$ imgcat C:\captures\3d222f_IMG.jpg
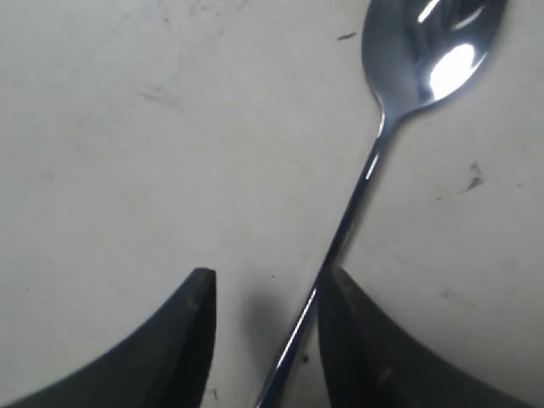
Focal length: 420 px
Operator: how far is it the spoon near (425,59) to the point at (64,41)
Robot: 10cm
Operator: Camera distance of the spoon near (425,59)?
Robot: 12cm
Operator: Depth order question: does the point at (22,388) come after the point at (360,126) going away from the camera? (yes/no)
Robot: Yes
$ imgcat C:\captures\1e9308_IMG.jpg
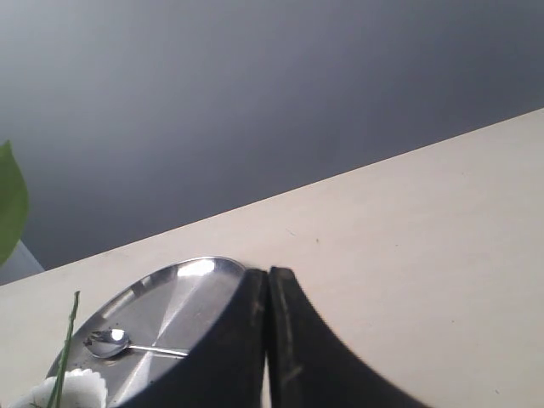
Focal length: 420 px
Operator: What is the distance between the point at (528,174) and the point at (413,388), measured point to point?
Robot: 31cm
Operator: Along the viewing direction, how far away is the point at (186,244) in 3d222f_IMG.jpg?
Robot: 13cm
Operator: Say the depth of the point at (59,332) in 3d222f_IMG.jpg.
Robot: 14cm
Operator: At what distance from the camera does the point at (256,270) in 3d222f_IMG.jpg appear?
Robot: 13cm
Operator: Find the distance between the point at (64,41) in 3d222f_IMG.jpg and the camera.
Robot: 12cm
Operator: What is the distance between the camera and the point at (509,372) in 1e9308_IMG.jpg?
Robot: 30cm
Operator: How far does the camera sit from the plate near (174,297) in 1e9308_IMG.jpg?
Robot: 55cm
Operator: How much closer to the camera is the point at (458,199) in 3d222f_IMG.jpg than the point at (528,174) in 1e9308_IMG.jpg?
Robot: 37cm
